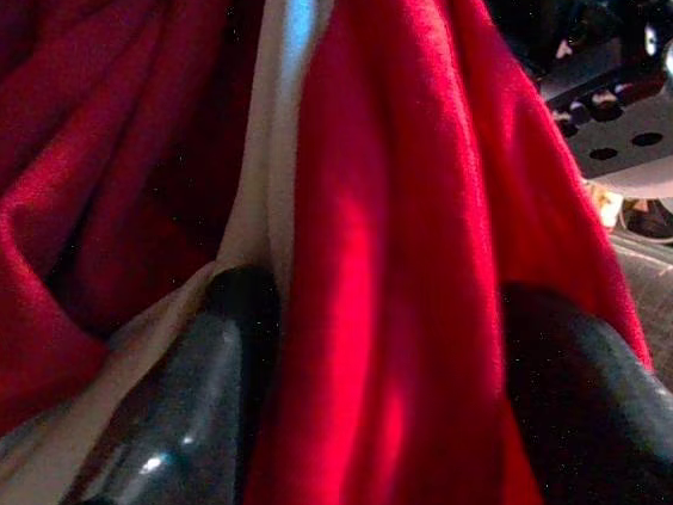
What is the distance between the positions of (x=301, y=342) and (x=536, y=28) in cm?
8.2

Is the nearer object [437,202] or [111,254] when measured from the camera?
[437,202]

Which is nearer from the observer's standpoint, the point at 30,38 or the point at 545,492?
the point at 545,492

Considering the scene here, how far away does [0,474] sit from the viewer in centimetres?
10.9

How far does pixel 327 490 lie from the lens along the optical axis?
7.1cm

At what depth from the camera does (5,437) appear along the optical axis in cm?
10.9

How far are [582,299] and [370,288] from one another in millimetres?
38

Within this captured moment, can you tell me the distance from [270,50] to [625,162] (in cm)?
8.7

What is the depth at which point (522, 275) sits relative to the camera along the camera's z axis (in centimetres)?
8.9

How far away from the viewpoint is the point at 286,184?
0.09 m

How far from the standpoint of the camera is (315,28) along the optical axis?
0.09 metres

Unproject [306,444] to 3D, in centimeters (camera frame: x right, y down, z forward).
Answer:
(-0.4, 2.8, 7.0)

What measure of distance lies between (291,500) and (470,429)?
0.03 metres

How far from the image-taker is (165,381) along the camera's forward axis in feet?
0.21

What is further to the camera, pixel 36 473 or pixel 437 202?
pixel 36 473

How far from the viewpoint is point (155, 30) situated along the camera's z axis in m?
0.09

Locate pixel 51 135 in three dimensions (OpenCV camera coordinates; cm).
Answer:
(-5.4, -2.2, 9.2)

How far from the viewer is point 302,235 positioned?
0.267 ft

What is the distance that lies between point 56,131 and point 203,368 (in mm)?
58

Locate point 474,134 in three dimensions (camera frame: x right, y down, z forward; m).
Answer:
(0.024, -0.020, 0.083)

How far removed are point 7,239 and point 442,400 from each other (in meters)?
0.08
